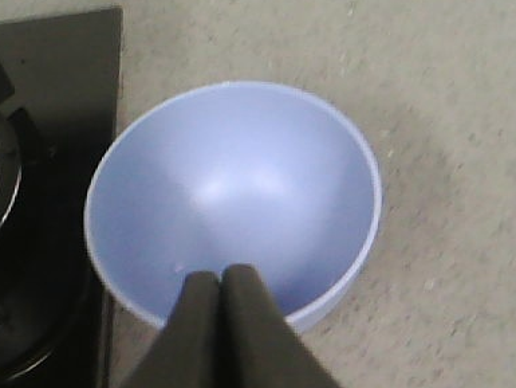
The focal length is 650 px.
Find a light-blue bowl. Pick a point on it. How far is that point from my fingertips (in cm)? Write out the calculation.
Where the fingertips would meet: at (227, 317), depth ≈ 11.7 cm
Light-blue bowl: at (255, 173), depth ≈ 40.4 cm
Ahead = object depth − fingertip depth = 40.4 − 11.7 = 28.7 cm
Right of the fingertips ≈ 1.9 cm
Down from the fingertips ≈ -1.0 cm
Distance = √(ahead² + right² + down²) = √(28.7² + 1.9² + (-1.0)²) = 28.8 cm
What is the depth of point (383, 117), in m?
0.43
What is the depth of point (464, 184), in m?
0.40
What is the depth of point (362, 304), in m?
0.36
